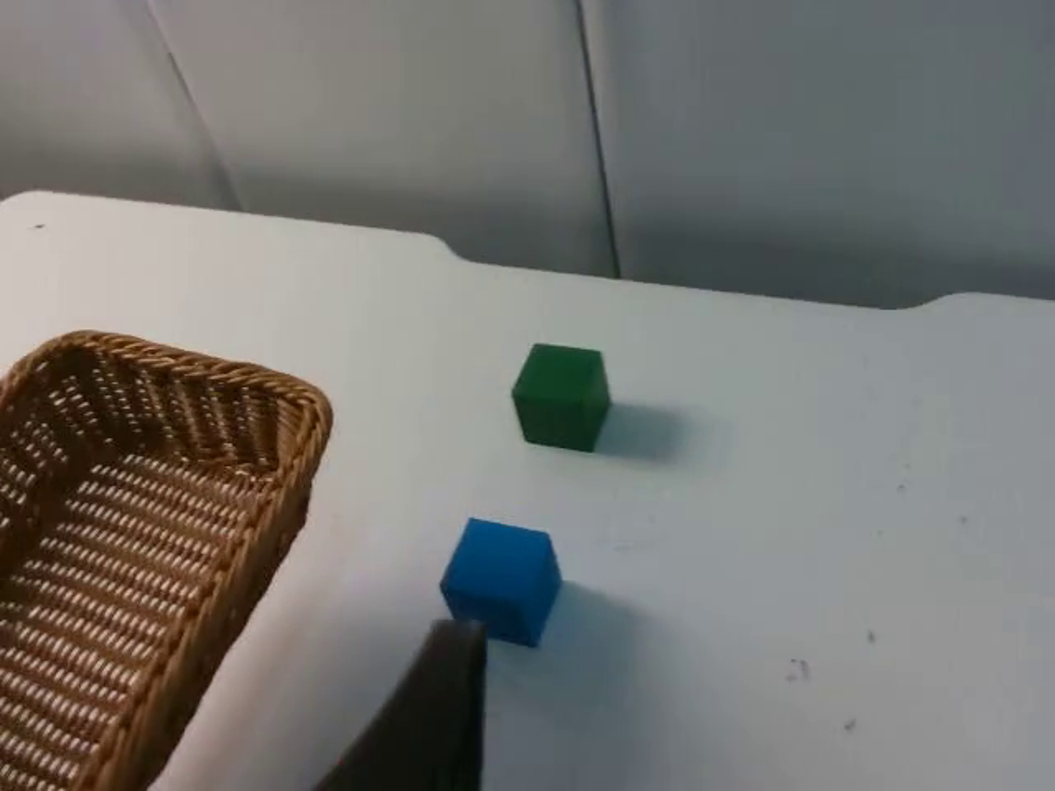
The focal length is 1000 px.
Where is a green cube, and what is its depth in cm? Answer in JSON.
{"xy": [561, 397], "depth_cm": 64.8}
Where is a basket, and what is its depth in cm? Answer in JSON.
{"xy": [134, 528], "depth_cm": 57.9}
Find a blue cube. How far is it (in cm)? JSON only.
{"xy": [503, 577], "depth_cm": 55.7}
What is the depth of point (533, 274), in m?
0.820
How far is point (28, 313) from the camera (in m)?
0.899
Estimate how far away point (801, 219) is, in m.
0.776
